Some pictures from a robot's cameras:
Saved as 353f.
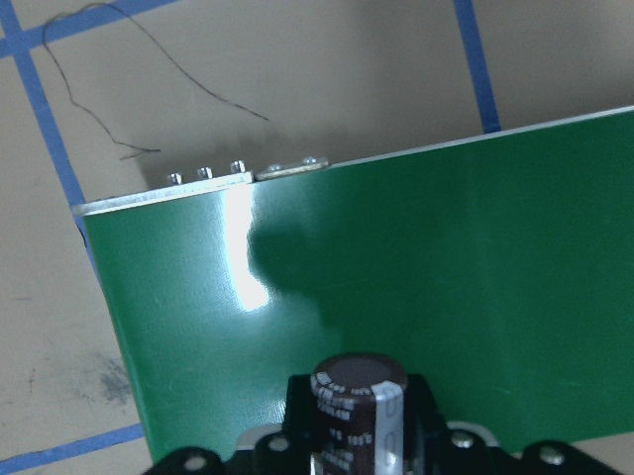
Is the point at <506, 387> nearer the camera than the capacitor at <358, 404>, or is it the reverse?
The capacitor at <358, 404>.
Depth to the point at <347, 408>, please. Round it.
13 centimetres.
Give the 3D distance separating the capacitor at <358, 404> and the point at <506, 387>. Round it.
11 centimetres.
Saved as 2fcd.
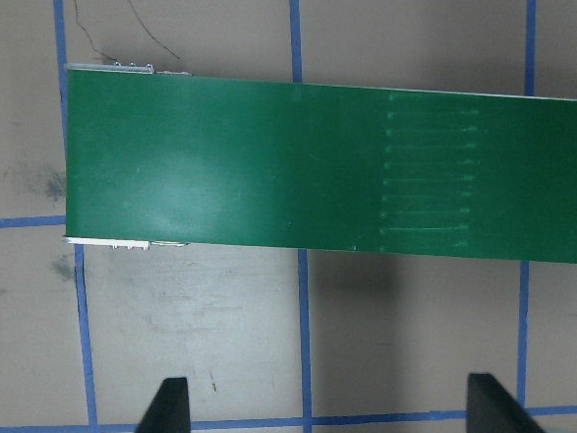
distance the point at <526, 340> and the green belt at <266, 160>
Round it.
36 centimetres.
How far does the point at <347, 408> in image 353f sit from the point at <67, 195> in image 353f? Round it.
22 centimetres.
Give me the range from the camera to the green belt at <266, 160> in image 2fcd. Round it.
42 centimetres.
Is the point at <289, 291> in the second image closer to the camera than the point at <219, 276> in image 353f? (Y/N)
N.
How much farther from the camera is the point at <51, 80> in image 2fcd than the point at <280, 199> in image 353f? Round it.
28 centimetres.
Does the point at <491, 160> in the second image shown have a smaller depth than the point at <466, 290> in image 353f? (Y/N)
N.
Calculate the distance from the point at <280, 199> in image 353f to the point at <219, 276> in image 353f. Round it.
4 centimetres.
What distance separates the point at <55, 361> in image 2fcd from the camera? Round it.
51 centimetres.
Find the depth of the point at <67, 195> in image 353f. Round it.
27 centimetres.
